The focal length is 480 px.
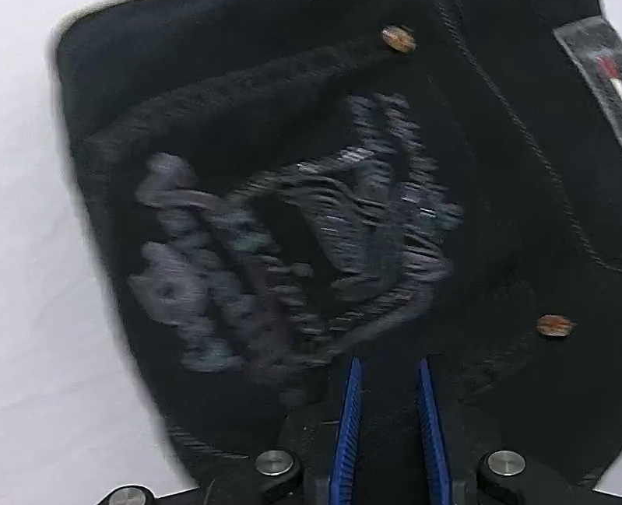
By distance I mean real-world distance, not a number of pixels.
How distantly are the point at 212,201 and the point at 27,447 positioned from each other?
0.12 meters

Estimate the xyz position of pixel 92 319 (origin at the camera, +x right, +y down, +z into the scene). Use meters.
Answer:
(-0.087, 0.026, 0.174)

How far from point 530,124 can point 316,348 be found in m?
0.11

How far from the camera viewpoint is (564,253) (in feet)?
0.49

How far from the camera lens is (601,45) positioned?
0.578 feet

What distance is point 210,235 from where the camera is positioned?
5.02 inches

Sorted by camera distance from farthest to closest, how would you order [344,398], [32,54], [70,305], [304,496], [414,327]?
[32,54], [70,305], [414,327], [344,398], [304,496]

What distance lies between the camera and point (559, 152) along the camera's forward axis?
0.518 feet

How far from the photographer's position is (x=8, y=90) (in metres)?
0.23

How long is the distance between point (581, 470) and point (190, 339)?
11.9cm

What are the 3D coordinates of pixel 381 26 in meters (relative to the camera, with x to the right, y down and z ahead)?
(0.023, -0.081, 0.156)

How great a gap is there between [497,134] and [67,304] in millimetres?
178

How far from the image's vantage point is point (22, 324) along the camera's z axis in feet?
0.56

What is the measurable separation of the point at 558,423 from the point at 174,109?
5.75 inches

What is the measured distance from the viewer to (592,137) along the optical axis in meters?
0.16

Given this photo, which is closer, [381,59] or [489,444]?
[489,444]

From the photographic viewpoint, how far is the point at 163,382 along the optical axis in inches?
4.74

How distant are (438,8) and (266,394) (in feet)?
0.48

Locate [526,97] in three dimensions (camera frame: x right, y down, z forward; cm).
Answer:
(8.0, -5.9, 16.1)

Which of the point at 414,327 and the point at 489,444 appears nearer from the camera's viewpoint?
the point at 489,444

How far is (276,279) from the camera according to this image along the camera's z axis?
12.9 cm

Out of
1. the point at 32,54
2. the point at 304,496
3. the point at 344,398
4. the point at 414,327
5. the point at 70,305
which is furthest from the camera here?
the point at 32,54
